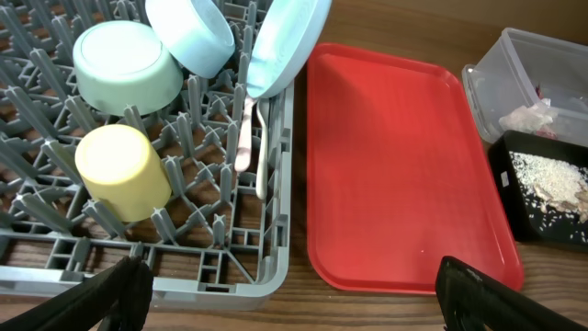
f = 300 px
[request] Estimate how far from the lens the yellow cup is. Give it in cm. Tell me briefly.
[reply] 24 centimetres or so.
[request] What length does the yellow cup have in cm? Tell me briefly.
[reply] About 9 centimetres, I think.
